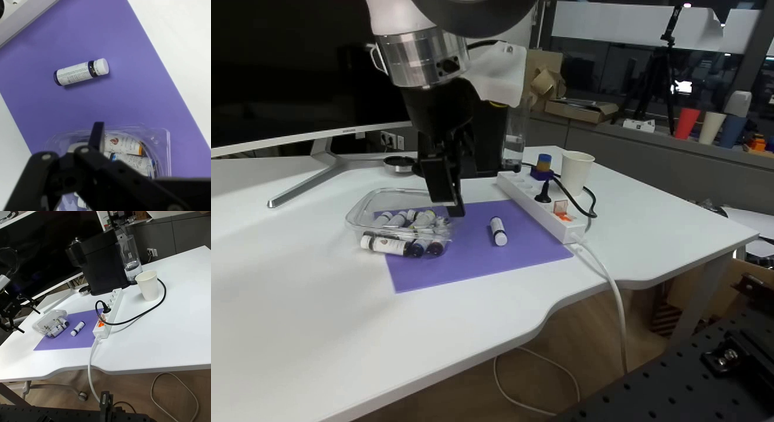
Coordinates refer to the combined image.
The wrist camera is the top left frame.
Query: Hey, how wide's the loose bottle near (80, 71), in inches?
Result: Around 1.0 inches
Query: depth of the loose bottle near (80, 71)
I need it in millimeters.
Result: Around 297 millimeters
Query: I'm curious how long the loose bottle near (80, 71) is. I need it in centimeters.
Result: Around 8.1 centimeters
